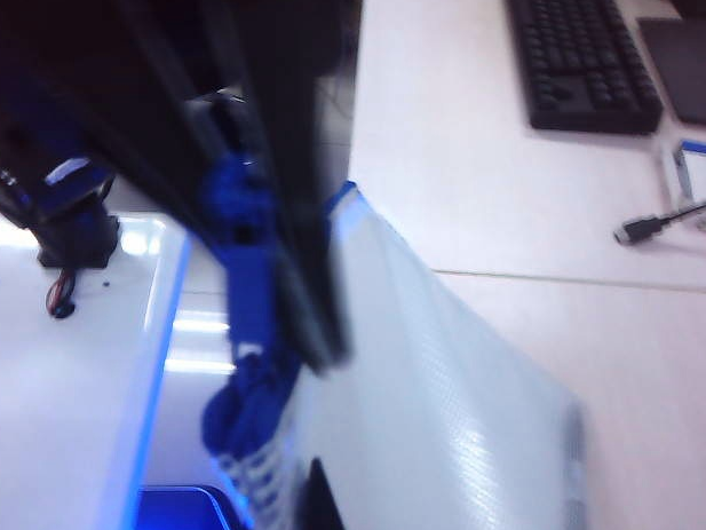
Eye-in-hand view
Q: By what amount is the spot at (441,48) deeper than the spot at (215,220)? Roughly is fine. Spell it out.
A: fifty-nine centimetres
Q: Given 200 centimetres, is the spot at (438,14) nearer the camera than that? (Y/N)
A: Y
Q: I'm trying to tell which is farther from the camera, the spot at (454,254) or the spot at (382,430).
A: the spot at (454,254)
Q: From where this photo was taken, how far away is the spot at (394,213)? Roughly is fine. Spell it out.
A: fifty centimetres
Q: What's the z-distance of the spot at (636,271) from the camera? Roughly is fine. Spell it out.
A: forty-six centimetres
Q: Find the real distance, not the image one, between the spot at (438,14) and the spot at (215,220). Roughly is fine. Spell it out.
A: seventy-four centimetres
